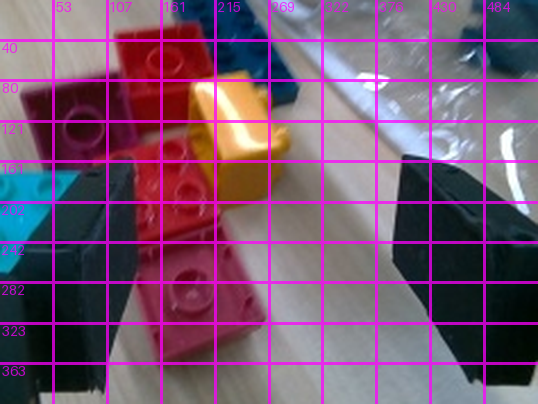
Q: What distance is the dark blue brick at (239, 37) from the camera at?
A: approximately 0.200 m
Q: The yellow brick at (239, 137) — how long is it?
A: approximately 0.042 m
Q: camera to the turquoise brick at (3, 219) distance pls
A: approximately 0.140 m
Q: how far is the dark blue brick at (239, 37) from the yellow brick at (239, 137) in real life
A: approximately 0.068 m
